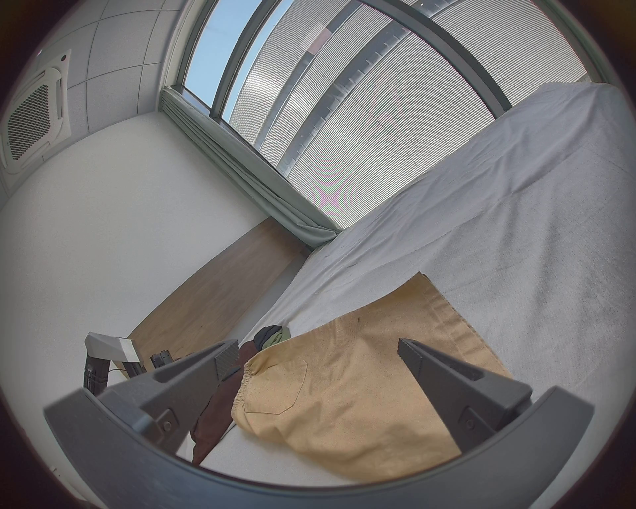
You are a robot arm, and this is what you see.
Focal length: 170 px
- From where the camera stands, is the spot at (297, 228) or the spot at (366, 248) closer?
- That would be the spot at (366, 248).
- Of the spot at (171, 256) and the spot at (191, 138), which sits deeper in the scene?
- The spot at (191, 138) is further away.
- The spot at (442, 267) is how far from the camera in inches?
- Somewhere near 9.7 inches.
